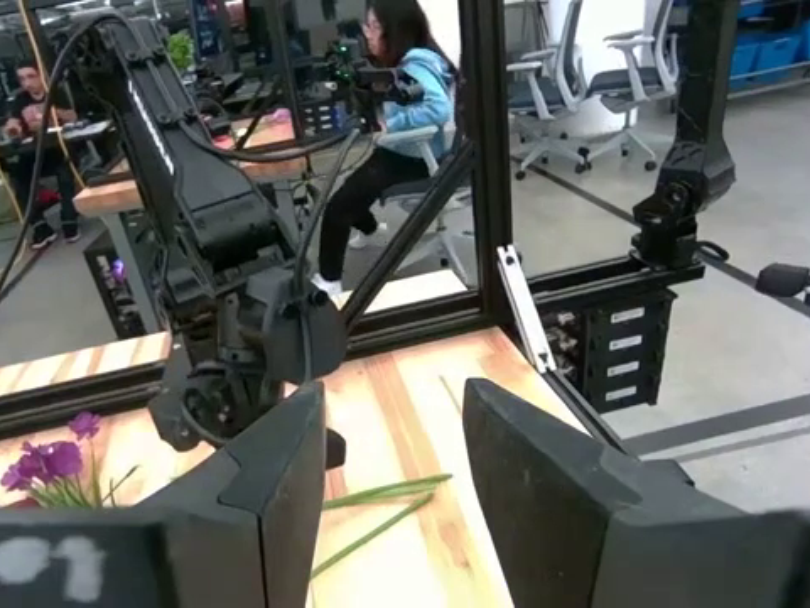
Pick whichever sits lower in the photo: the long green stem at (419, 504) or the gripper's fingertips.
The long green stem at (419, 504)
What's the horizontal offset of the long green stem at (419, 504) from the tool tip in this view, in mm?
Right: 49 mm
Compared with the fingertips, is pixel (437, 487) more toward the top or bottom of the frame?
Bottom
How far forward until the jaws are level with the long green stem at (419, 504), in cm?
29.1 cm
